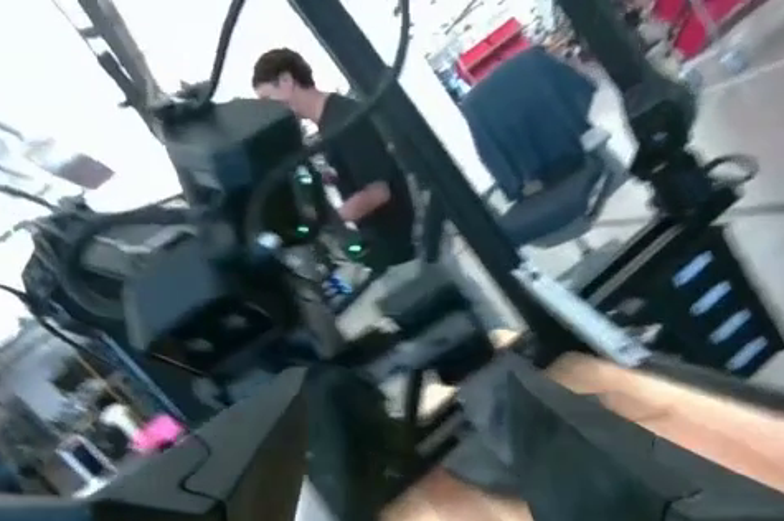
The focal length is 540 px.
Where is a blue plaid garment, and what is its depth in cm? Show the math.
Position in the image: (524, 107)
Edge pixels: (505, 62), (566, 174)
Size in the image = √((566 − 505)² + (174 − 62)²) = 128 px
Physical size ≈ 60.8 cm
Depth = focal length × physical size / size in the image = 540 × 60.8 / 128 = 256.5 cm
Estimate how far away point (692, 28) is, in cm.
425.1
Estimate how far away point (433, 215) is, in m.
0.584
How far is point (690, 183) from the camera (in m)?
0.621
